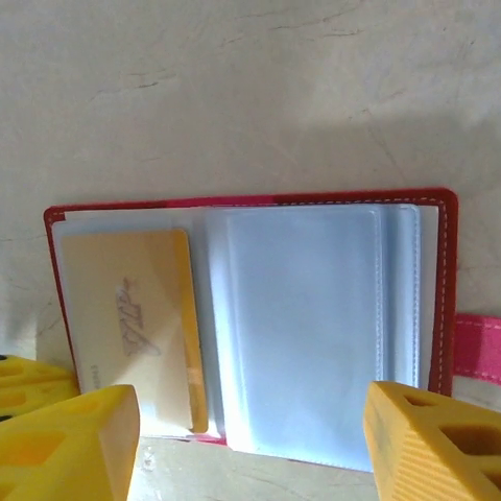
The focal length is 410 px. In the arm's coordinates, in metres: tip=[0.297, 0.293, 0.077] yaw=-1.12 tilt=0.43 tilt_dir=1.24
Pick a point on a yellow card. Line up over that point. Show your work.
Yellow card: at (128, 292)
Going straight down, the gripper lands at: (297, 329)
Error right in the picture: about -0.068 m
Error up in the picture: about 0.007 m
Picture right, in the arm's axes = (cos(yaw), sin(yaw)) = (cos(-1.12), sin(-1.12)) = (0.436, -0.900)
Picture up, in the arm's axes = (-sin(yaw), cos(yaw)) = (0.900, 0.436)
Move = error right * picture right + error up * picture up = -0.068 * (0.436, -0.900) + 0.007 * (0.900, 0.436) = (-0.023, 0.064) m
New position = tip + move = (0.297, 0.293) + (-0.023, 0.064) = (0.274, 0.357) m
Length of the move = sqrt((-0.023)^2 + 0.064^2) = 0.068 m
Lined up before the move (within 0.02 m)? 0.068 >= 0.02, so no
